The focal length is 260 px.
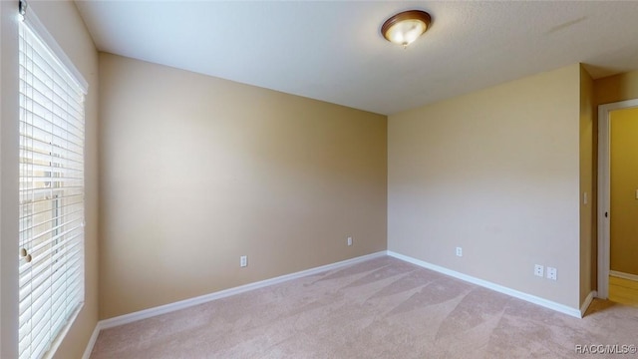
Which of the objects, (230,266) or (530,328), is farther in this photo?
(230,266)

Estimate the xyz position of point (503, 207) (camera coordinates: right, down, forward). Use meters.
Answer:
(2.12, 0.33, 2.98)

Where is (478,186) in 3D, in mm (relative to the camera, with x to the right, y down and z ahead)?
(1965, 92, 3217)

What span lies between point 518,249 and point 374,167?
6.94ft

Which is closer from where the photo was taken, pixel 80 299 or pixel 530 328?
pixel 80 299

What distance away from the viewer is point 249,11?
1728 mm

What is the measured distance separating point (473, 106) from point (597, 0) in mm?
1657

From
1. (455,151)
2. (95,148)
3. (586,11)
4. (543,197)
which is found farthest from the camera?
(455,151)

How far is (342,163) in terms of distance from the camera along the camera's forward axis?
151 inches

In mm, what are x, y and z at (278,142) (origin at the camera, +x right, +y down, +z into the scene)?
(-498, -461, 3213)

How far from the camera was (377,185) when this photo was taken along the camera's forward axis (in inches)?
167

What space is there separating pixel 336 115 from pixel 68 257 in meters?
3.15

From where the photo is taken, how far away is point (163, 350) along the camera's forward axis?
199cm

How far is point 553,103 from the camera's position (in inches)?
102

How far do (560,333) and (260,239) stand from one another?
9.60ft

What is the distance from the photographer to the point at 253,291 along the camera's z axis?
298 centimetres

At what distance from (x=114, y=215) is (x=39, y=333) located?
1223 millimetres

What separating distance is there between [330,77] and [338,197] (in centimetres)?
170

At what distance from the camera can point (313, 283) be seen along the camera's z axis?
3.20 m

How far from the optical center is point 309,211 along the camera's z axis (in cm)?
351

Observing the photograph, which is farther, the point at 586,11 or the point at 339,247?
the point at 339,247

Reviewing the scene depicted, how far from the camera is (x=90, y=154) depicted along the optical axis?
6.66 feet

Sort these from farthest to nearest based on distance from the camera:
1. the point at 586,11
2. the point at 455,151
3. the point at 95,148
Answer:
1. the point at 455,151
2. the point at 95,148
3. the point at 586,11
